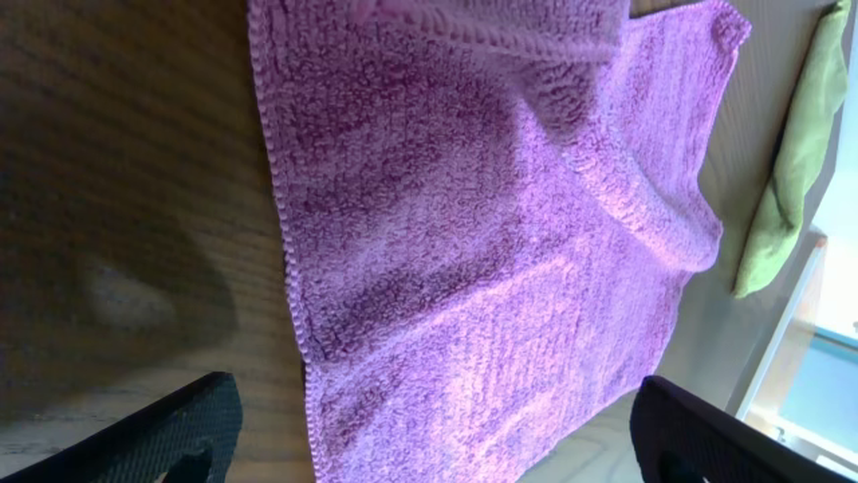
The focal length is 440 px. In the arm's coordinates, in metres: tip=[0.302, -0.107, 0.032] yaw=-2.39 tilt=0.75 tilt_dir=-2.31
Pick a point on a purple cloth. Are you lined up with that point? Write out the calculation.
Purple cloth: pixel (502, 227)
Where the gripper would land, going straight down: (330, 320)
Gap right in the image: about 0.071 m
Gap up in the image: about 0.010 m
Image right, in the arm's axes = (cos(yaw), sin(yaw)) = (cos(-2.39), sin(-2.39)) = (-0.731, -0.683)
Image up, in the arm's axes = (-sin(yaw), cos(yaw)) = (0.683, -0.731)
Move = gap right * image right + gap up * image up = 0.071 * (-0.731, -0.683) + 0.010 * (0.683, -0.731) = (-0.045, -0.056) m
New position = tip + move = (0.302, -0.107) + (-0.045, -0.056) = (0.257, -0.163) m
Distance to move = sqrt((-0.045)^2 + (-0.056)^2) = 0.072 m
Lined up (within 0.02 m)? 0.072 >= 0.02, so no
